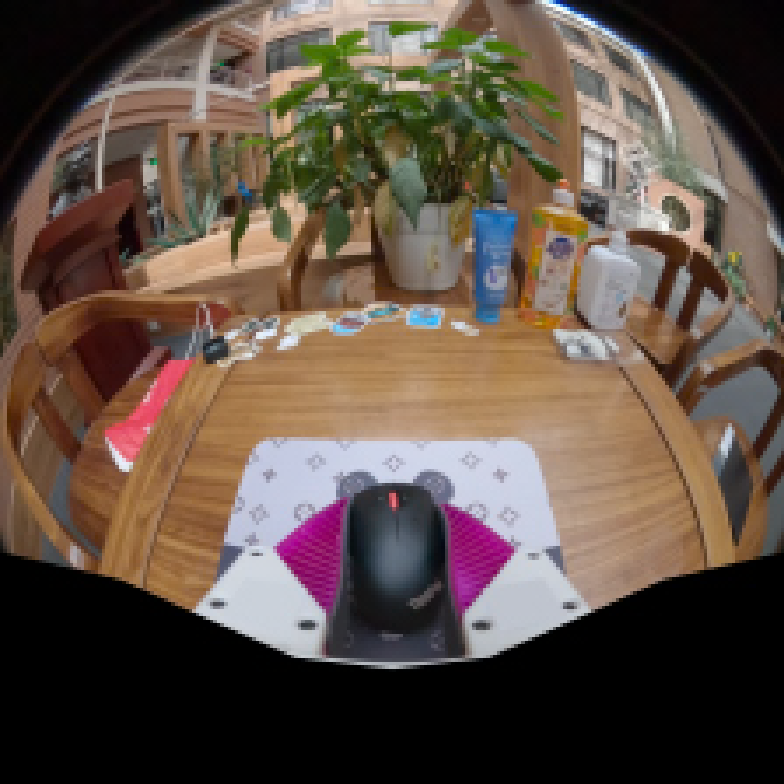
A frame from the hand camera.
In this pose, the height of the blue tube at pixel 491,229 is 15.1 cm.
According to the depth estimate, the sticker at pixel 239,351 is 38.8 cm from the camera.
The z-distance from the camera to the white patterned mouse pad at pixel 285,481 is 23.7 cm.
